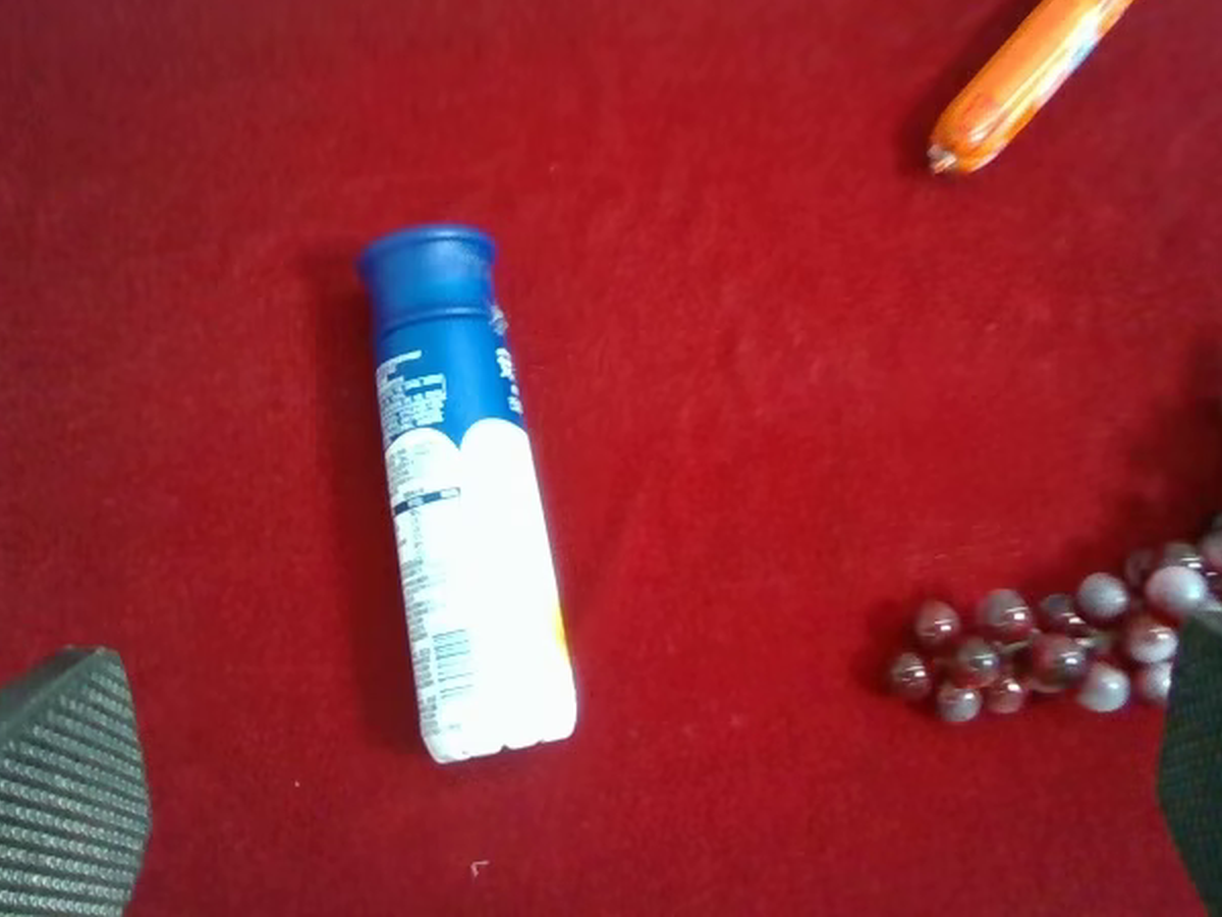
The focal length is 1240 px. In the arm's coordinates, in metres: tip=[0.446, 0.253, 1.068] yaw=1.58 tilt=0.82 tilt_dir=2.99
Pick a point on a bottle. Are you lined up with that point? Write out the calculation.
Bottle: at (493, 673)
Going straight down, the gripper lands at: (480, 887)
Offset right in the picture ≈ 0.001 m
Offset up in the picture ≈ 0.058 m
Picture right, in the arm's axes = (cos(yaw), sin(yaw)) = (cos(1.58), sin(1.58)) = (-0.009, 1.000)
Picture up, in the arm's axes = (-sin(yaw), cos(yaw)) = (-1.000, -0.009)
Move = offset right × picture right + offset up × picture up = 0.001 × (-0.009, 1.000) + 0.058 × (-1.000, -0.009) = (-0.058, 0.000) m
Target = tip + move = (0.446, 0.253) + (-0.058, 0.000) = (0.388, 0.253) m
Length of the move = √((-0.058)² + 0.000²) = 0.058 m
Lined up (within 0.02 m)? 0.058 ≥ 0.02, so no
